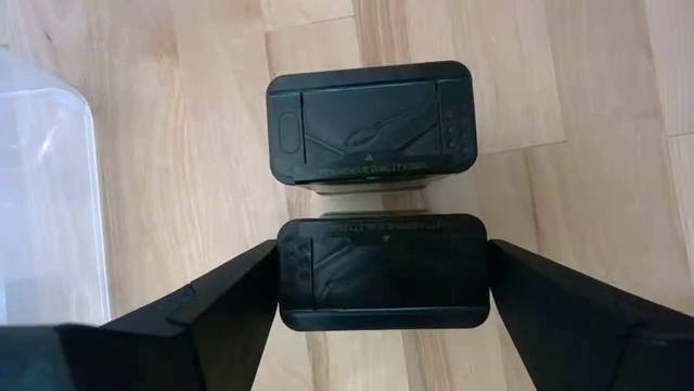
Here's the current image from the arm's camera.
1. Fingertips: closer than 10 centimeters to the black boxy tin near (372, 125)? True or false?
True
